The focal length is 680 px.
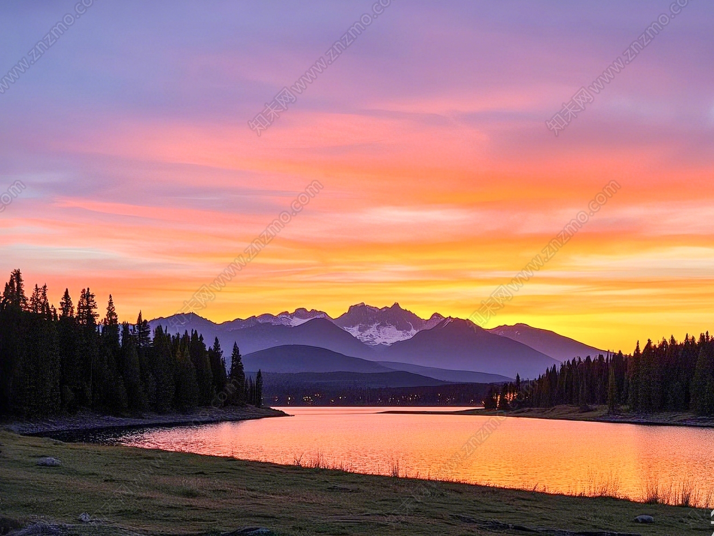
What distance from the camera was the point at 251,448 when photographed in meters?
75.5

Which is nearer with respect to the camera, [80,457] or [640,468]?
[80,457]

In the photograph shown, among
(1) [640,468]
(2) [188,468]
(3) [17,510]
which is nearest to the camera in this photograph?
(3) [17,510]

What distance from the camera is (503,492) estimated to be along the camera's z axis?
34.4 meters

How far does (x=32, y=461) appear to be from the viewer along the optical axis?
1399 inches

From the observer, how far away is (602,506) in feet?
101

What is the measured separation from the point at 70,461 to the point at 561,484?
99.9ft

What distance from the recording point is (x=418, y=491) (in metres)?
32.8

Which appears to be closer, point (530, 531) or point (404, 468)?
point (530, 531)

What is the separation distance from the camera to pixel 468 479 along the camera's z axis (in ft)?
153

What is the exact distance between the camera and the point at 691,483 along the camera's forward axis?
4655 centimetres

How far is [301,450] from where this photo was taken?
7099cm

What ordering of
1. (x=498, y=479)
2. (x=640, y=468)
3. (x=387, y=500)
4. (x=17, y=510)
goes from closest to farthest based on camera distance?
(x=17, y=510), (x=387, y=500), (x=498, y=479), (x=640, y=468)

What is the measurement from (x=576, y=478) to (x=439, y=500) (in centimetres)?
2347

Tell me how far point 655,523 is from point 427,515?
8657 millimetres

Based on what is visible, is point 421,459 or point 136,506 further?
point 421,459

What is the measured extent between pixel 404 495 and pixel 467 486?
6.88 metres

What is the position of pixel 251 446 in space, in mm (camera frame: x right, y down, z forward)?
(-11954, 20326, 78137)

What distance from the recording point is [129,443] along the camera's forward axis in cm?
7590

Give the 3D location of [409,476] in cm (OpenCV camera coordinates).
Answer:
(346, 1358, 4453)

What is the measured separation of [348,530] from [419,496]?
9.96m

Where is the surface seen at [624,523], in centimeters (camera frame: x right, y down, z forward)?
(1008, 963, 2545)

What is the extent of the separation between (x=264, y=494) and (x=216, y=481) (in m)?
5.32
